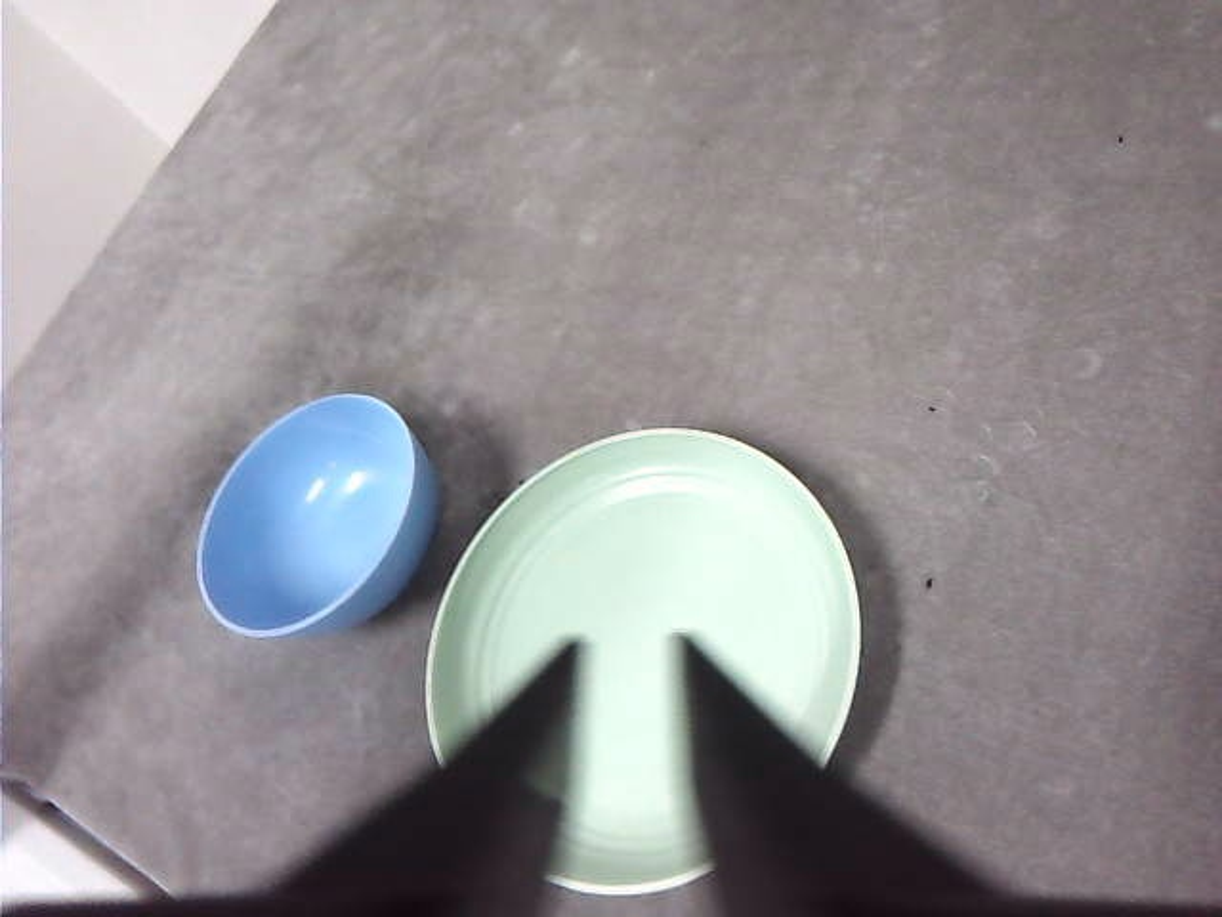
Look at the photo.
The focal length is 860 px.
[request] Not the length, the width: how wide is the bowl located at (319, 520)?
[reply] I'd estimate 12.8 cm.
